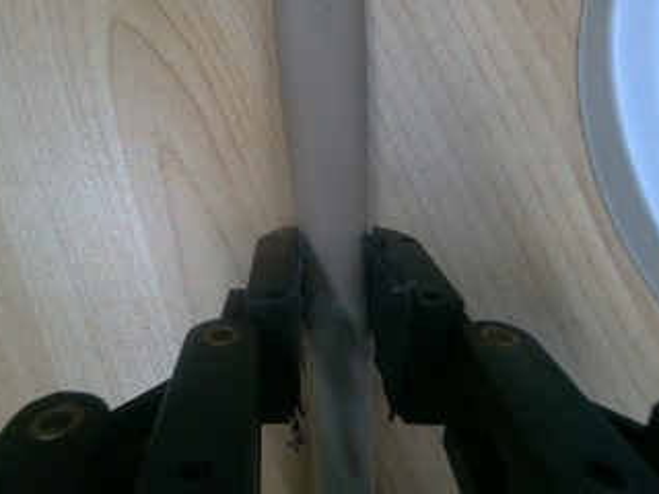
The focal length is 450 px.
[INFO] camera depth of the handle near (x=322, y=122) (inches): 4
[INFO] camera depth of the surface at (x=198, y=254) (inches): 5
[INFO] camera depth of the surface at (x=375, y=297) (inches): 4
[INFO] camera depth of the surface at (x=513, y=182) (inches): 5
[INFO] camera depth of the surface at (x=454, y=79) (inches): 5
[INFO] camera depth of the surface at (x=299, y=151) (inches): 4
